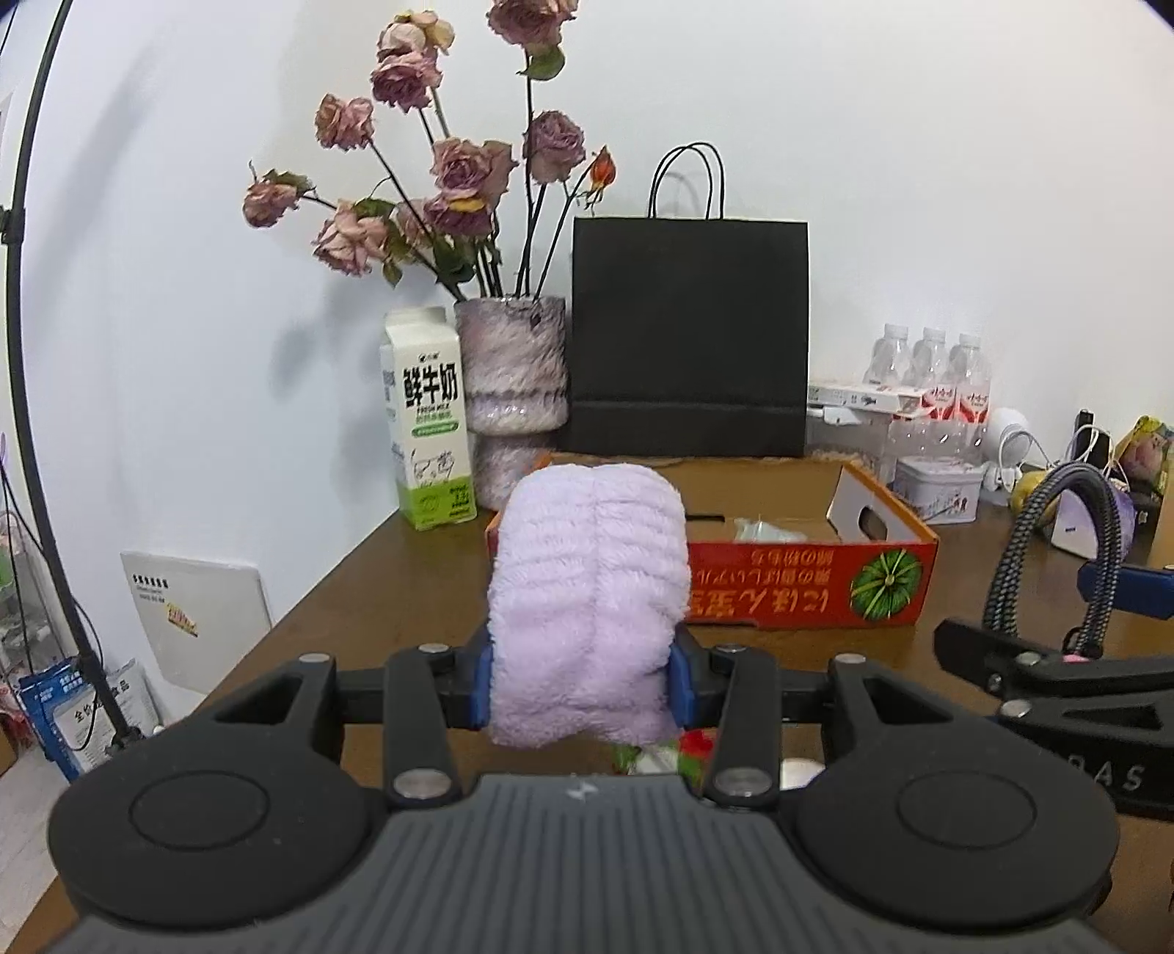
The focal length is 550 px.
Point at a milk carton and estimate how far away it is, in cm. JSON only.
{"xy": [422, 352], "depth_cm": 52.6}
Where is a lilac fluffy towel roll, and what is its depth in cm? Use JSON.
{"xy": [588, 591], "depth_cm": 12.5}
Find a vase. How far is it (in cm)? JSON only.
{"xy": [511, 339], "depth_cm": 54.7}
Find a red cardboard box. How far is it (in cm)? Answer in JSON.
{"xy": [862, 568], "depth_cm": 34.4}
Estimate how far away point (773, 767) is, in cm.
6.2
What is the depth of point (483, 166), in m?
0.417
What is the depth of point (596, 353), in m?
0.562
